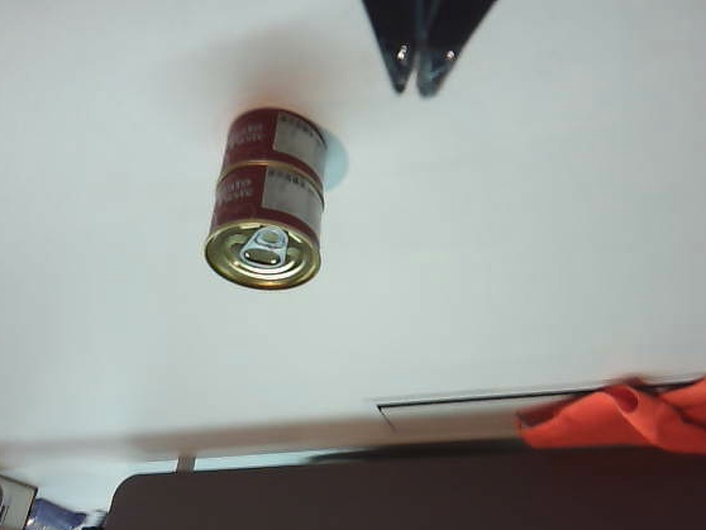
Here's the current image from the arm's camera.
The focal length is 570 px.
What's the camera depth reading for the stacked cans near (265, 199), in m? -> About 0.252 m
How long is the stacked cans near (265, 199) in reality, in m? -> About 0.089 m
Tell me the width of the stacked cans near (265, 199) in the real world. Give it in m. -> About 0.050 m
